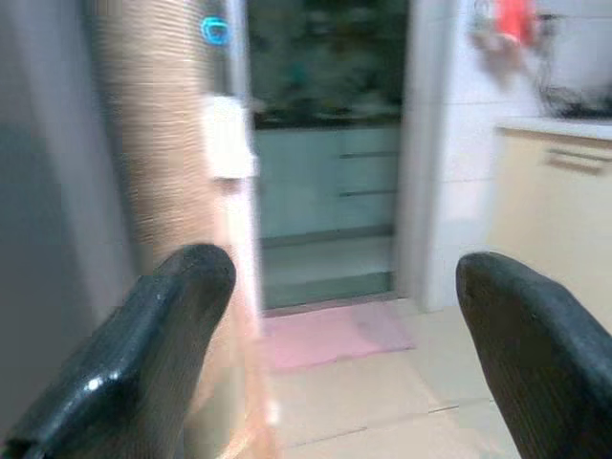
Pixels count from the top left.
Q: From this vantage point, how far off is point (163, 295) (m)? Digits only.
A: 0.070
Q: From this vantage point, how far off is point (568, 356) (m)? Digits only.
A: 0.061
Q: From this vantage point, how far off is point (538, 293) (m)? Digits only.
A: 0.072
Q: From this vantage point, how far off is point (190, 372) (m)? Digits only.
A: 0.081
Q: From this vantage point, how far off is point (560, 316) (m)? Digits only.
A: 0.066
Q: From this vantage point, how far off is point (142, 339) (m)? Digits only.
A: 0.062
